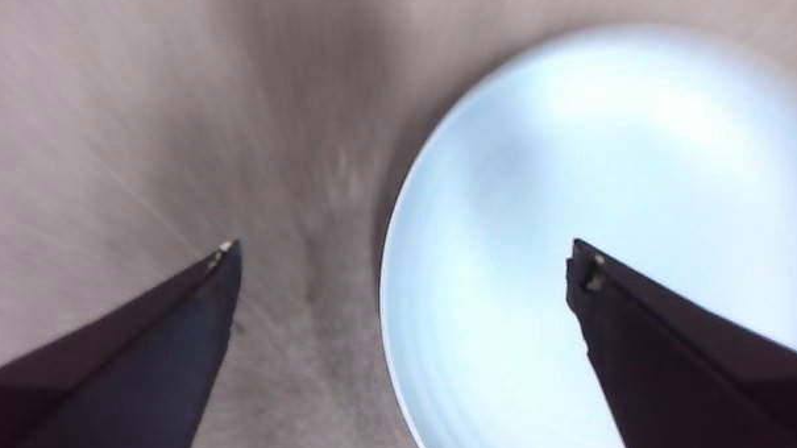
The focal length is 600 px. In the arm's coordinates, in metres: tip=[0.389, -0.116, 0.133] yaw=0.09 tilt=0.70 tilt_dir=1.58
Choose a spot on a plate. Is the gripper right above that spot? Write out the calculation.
Plate: at (648, 142)
Going straight down, the gripper lands at: (390, 299)
Error right in the picture ≈ 0.116 m
Error up in the picture ≈ 0.068 m
Picture right, in the arm's axes = (cos(yaw), sin(yaw)) = (cos(0.09), sin(0.09)) = (0.996, 0.090)
Picture up, in the arm's axes = (-sin(yaw), cos(yaw)) = (-0.090, 0.996)
Move = error right · picture right + error up · picture up = 0.116 · (0.996, 0.090) + 0.068 · (-0.090, 0.996) = (0.109, 0.078) m
Target = tip + move = (0.389, -0.116) + (0.109, 0.078) = (0.498, -0.038) m
Distance to move = √(0.109² + 0.078²) = 0.134 m
Lined up (within 0.02 m)? 0.134 ≥ 0.02, so no
